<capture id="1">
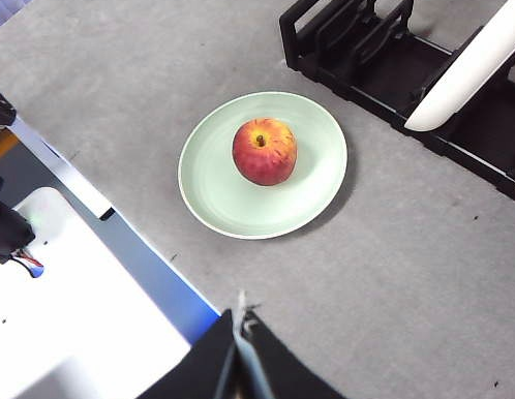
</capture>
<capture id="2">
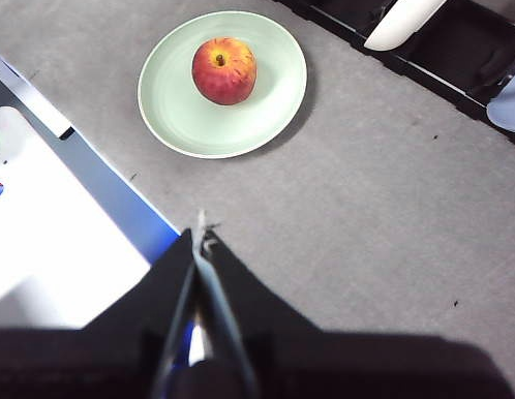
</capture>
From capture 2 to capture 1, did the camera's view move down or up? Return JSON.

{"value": "up"}

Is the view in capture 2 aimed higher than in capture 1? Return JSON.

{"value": "no"}

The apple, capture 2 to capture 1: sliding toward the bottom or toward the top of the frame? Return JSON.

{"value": "toward the bottom"}

